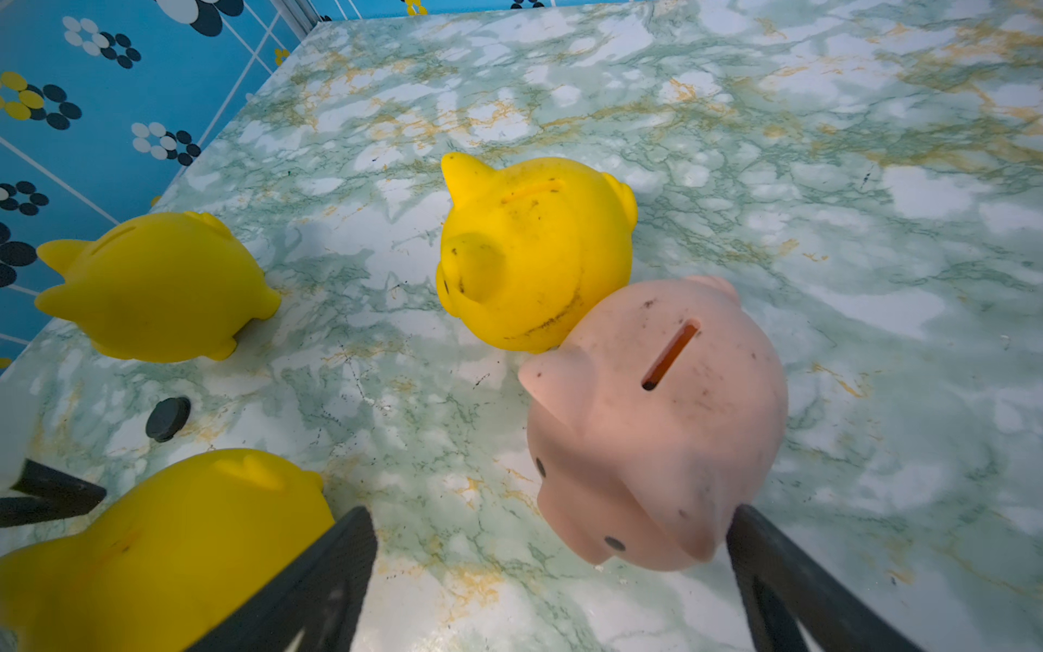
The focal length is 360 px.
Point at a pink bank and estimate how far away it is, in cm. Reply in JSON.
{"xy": [655, 417], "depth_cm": 12.1}
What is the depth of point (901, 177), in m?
0.246
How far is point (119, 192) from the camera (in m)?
0.494
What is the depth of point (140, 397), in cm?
32.1
